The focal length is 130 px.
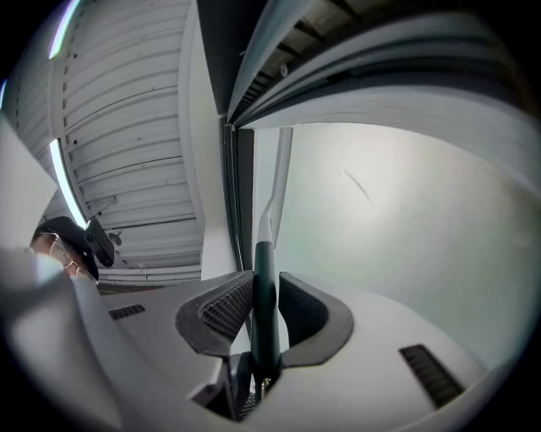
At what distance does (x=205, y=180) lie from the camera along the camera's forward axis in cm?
111.5

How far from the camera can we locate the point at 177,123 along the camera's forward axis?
0.93 meters

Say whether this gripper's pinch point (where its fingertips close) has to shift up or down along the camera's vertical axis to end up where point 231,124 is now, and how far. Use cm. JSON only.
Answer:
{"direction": "up", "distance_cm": 30.1}

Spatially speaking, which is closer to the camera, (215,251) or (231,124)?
(231,124)

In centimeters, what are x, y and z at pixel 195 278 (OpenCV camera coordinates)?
(-107.2, 97.1, 160.4)

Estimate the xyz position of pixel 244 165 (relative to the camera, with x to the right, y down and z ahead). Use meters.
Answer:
(-0.085, -0.165, 0.433)

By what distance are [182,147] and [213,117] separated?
0.40 metres

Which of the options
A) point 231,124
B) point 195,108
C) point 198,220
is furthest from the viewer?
point 198,220

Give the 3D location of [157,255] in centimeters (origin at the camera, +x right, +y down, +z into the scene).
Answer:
(-181.3, 70.7, 163.7)

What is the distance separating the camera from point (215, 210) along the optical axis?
1306mm

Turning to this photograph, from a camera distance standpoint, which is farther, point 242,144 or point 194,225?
point 194,225

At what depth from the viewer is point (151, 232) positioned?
1427 millimetres

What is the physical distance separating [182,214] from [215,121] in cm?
120.2

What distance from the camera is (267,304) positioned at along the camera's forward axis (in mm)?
88

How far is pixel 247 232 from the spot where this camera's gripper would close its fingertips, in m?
0.51

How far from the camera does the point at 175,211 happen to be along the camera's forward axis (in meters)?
1.42

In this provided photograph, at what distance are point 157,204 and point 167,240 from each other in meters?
0.61

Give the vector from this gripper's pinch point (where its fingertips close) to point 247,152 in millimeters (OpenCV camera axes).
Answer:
(-66, -259, 304)

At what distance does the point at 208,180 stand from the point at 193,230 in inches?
36.20

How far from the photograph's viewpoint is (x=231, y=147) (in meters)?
0.36

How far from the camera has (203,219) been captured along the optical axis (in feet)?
4.65

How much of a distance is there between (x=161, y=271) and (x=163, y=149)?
61.51 inches

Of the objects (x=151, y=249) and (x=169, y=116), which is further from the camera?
(x=151, y=249)

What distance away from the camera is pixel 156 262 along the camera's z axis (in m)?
1.68

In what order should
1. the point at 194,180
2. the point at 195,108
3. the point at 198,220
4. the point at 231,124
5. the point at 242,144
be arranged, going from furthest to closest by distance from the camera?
the point at 198,220 > the point at 194,180 > the point at 195,108 > the point at 242,144 > the point at 231,124

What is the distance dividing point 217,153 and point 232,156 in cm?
79.7
